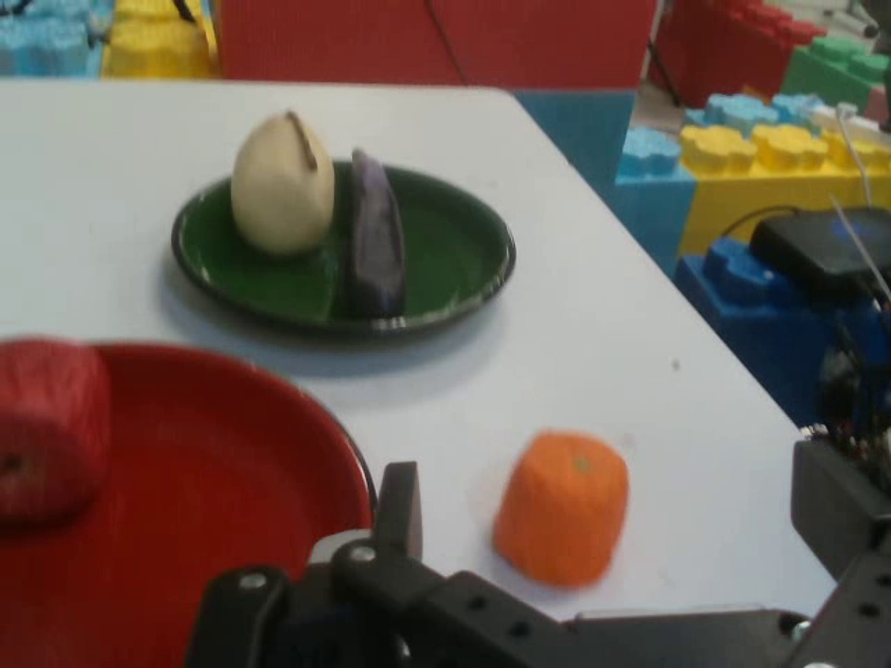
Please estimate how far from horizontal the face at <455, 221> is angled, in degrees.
43

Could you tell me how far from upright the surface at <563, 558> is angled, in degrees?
11

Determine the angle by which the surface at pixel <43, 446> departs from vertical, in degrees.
4

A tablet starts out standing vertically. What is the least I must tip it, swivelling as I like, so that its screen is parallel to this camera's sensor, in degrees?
35

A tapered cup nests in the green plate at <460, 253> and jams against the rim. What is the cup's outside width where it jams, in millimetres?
205

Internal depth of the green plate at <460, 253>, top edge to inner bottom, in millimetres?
31

